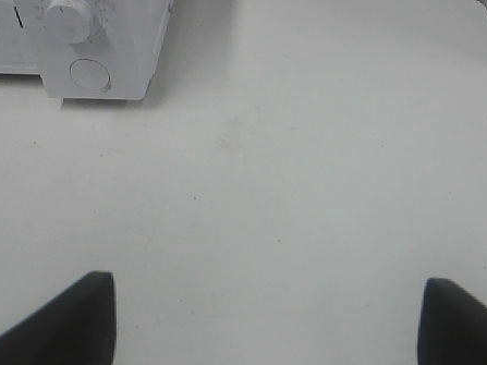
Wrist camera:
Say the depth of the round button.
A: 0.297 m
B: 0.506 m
B
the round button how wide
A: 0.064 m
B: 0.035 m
B
